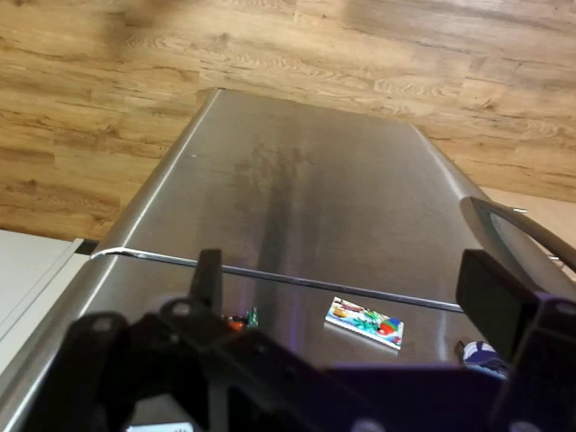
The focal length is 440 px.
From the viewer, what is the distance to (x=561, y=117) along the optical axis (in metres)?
1.515

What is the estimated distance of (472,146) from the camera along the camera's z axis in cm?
155.0

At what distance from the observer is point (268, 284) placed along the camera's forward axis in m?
0.530

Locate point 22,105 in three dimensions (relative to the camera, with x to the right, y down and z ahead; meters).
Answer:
(-0.916, -0.383, 1.457)

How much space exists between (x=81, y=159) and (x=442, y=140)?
1.272m

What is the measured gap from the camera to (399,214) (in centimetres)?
79.8

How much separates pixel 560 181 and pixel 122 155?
5.074ft

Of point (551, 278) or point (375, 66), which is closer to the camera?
point (551, 278)

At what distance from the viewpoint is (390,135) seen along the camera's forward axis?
129.0cm

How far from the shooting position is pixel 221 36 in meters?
1.373

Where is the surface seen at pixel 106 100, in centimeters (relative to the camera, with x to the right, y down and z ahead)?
(-61.7, -39.3, 145.5)

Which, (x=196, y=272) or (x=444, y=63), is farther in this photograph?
(x=444, y=63)

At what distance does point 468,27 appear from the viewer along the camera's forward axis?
137.9 centimetres

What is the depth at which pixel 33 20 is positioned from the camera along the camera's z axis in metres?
1.341

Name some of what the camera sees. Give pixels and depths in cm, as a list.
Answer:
- fridge (302, 222): 69.0 cm

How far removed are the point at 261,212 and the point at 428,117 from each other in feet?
3.295

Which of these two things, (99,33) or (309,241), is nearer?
(309,241)

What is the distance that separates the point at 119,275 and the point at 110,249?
0.187 ft
